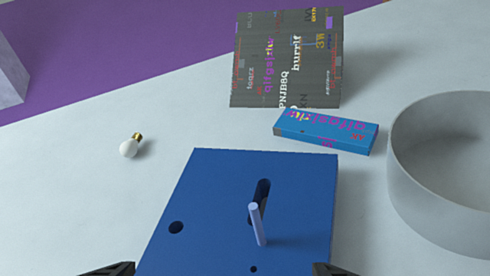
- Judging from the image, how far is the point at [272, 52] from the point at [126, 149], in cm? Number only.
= 22.1
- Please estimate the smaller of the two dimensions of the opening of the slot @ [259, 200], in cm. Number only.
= 1.3
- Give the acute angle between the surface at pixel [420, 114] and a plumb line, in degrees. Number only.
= 1
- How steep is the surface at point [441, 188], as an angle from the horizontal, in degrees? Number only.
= 0
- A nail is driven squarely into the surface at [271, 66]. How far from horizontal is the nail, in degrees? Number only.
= 51
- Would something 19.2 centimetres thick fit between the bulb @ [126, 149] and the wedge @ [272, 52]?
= no
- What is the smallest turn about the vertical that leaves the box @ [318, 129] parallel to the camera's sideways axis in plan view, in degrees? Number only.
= 28
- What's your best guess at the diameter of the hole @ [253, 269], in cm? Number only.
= 0.6
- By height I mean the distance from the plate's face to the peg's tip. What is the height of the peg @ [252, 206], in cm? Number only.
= 4.8
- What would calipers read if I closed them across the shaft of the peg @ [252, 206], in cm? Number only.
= 0.7
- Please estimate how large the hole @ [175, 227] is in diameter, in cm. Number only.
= 1.4
